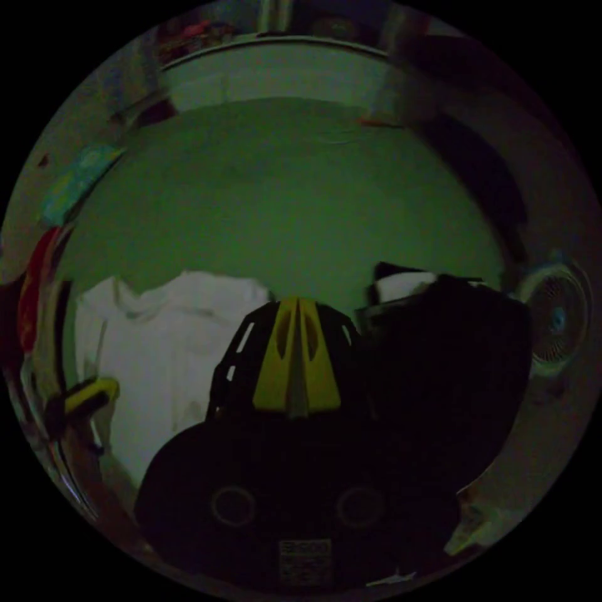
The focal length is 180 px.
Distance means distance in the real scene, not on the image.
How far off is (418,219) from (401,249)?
0.384 ft

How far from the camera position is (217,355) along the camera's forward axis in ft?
0.700

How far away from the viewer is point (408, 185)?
1.109ft

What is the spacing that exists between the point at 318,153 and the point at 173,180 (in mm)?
371

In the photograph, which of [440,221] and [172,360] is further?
[440,221]

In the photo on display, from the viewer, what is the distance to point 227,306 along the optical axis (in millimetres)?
231

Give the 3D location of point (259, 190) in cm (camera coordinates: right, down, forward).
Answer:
(-8.4, -22.3, 29.2)

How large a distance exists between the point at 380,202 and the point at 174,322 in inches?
17.03

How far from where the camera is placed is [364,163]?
13.57 inches

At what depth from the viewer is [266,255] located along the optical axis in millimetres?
255

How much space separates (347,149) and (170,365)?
2.038 feet

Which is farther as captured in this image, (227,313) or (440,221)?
(440,221)

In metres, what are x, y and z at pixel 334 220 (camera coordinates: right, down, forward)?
(0.054, -0.149, 0.282)

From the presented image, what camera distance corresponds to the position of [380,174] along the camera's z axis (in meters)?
0.338

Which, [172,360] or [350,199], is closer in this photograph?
[172,360]

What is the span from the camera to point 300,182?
0.305m

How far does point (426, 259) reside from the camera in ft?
0.910

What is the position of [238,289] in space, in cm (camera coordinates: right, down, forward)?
(-9.1, -2.4, 23.7)

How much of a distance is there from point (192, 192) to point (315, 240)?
11.69 inches

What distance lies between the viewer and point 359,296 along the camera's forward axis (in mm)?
249

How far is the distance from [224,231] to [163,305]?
6.12 inches
